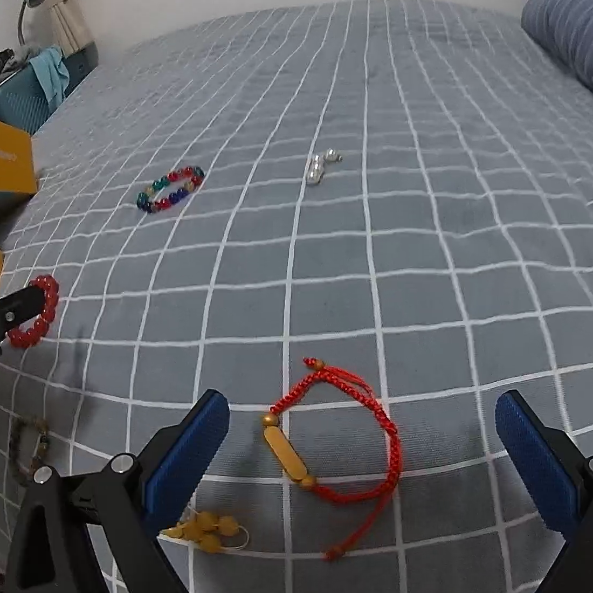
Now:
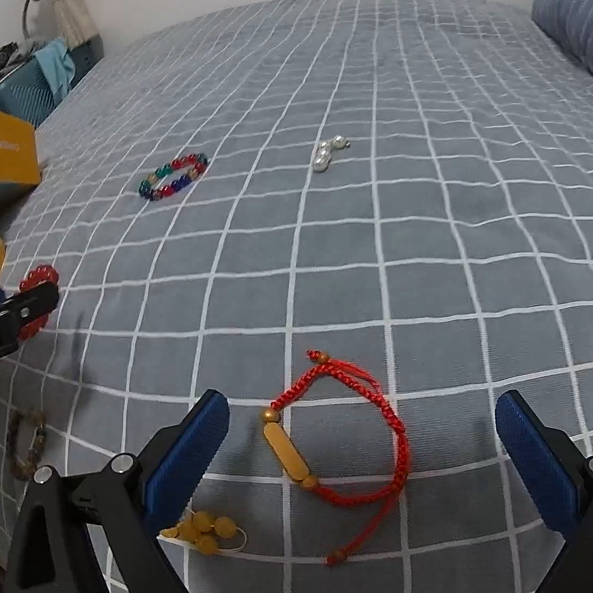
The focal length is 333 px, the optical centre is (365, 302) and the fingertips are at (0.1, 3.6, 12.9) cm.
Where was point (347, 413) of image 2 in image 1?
[343, 416]
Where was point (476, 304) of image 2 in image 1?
[463, 312]
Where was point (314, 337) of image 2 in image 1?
[309, 345]
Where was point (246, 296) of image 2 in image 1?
[244, 307]
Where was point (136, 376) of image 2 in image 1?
[138, 383]
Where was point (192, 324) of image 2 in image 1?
[193, 333]
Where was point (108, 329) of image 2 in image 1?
[110, 338]
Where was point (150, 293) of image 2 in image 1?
[151, 304]
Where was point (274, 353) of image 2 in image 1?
[272, 361]
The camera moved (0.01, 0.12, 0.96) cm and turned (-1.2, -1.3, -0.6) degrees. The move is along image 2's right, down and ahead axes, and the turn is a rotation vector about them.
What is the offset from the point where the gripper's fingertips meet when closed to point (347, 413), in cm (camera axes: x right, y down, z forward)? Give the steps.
Same point in image 1: (343, 416)
Lens distortion: small
Corrected for the turn = (343, 416) rotated by (1.2, 1.3, 0.6) degrees = (350, 408)
Shift in y = 408 - 413 = -5 px, too small to triangulate
Depth ≈ 14.2 cm
Right of the camera ≈ -0.8 cm
Down from the camera ≈ 4.9 cm
Offset = (right, down, depth) - fingertips = (-0.8, 4.9, 14.2) - (0.1, 3.6, 12.9) = (-0.9, 1.3, 1.3) cm
Would closing now pinch that exact spot? maybe
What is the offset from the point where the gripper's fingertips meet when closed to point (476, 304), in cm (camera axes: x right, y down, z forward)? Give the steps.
Same point in image 1: (463, 312)
Lens distortion: small
Corrected for the turn = (463, 312) rotated by (1.2, 1.3, 0.6) degrees = (471, 306)
Shift in x = 471 - 476 = -5 px, too small to triangulate
Depth ≈ 16.9 cm
Right of the camera ≈ 5.8 cm
Down from the camera ≈ 0.1 cm
Offset = (right, down, depth) - fingertips = (5.8, 0.1, 16.9) - (0.1, 3.6, 12.9) = (5.7, -3.5, 4.0) cm
Would closing now pinch that exact spot? no
